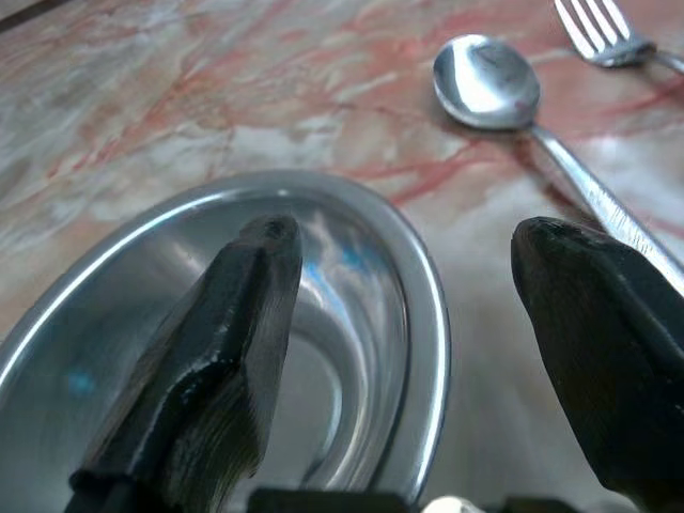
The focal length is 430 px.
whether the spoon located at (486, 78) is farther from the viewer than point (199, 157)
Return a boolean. False
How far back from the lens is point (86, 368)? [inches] 5.2 in
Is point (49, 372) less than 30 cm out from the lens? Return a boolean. True
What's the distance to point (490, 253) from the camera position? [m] 0.142 m
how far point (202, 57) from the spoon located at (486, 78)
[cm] 26.6 cm
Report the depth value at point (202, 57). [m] 0.357 m
